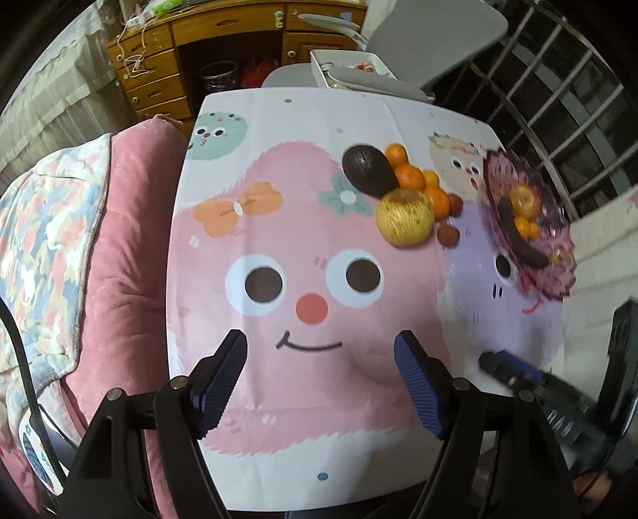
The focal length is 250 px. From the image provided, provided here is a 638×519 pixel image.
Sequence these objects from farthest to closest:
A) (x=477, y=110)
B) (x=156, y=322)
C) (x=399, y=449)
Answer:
(x=477, y=110) > (x=156, y=322) > (x=399, y=449)

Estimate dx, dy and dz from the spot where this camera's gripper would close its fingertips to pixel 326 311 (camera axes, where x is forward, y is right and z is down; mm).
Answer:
(130, 9, 8)

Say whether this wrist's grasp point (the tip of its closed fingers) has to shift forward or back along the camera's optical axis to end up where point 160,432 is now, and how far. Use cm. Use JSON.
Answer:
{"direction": "back", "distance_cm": 8.1}

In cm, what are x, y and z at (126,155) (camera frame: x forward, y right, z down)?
(41.1, -46.8, -28.3)

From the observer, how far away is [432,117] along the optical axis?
39.0 centimetres

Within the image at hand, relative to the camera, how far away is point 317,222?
28.8 centimetres

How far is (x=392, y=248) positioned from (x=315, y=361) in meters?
0.160

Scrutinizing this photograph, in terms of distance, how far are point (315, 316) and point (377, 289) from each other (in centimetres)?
7.7

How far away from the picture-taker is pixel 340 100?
36.4cm

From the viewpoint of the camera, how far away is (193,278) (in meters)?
0.253

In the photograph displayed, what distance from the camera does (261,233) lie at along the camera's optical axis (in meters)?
0.277

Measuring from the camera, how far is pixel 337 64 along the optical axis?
0.656 metres

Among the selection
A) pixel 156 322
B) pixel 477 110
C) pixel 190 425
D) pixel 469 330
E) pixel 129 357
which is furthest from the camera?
pixel 477 110

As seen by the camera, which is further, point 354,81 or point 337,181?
point 354,81

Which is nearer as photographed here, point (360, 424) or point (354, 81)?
point (360, 424)

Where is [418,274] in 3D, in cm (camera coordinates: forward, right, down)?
(28.6, 12.4, 0.4)

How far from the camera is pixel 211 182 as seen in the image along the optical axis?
28.8cm

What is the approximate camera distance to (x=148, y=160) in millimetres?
432

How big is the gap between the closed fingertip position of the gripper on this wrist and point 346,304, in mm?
138

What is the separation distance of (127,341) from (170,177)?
396 millimetres

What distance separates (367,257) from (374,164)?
112mm

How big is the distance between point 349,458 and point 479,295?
0.270 m

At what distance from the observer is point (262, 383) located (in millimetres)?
232

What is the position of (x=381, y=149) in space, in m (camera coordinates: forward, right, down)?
(0.337, 0.097, -0.188)

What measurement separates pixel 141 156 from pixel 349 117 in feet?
1.553

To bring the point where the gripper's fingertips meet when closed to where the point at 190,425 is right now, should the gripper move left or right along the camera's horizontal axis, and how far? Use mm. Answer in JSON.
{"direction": "left", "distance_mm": 41}

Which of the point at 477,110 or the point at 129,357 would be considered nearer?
the point at 129,357
